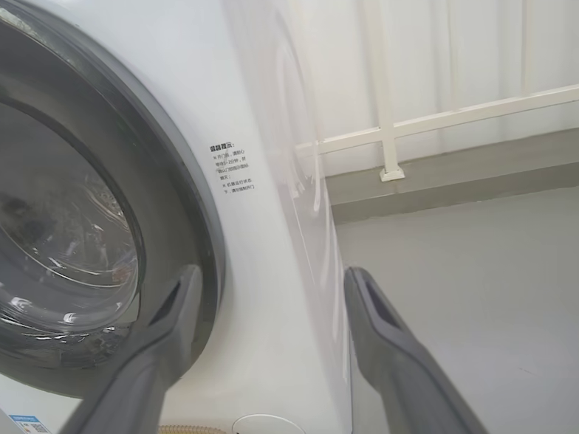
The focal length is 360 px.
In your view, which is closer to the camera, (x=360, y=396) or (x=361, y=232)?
(x=360, y=396)

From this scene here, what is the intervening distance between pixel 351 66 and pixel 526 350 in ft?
3.126

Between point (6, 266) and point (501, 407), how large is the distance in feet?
2.585

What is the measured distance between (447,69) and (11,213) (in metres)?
1.236

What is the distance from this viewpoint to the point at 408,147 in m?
1.387

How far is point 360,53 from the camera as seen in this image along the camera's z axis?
1.209 m

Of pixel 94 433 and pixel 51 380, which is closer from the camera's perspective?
pixel 94 433

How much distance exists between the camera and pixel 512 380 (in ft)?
1.982

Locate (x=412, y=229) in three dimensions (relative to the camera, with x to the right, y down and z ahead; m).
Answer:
(0.370, 0.039, 1.124)

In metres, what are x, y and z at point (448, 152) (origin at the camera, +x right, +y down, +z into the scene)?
(0.579, -0.233, 1.388)

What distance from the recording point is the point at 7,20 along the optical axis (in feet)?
0.923

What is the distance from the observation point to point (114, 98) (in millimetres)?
298

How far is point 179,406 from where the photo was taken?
499mm

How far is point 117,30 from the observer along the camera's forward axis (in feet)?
0.975

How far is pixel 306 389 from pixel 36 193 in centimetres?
42.7

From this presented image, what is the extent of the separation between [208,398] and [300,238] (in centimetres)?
27.8

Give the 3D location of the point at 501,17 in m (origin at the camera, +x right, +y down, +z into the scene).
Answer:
(0.619, -0.583, 1.132)

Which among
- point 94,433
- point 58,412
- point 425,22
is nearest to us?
point 94,433

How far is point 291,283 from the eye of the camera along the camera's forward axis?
38.2cm

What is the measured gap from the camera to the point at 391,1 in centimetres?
114.9

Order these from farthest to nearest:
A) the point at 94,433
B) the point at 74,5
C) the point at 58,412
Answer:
the point at 58,412 → the point at 74,5 → the point at 94,433

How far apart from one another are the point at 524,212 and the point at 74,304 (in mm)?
1137

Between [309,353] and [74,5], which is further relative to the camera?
[309,353]
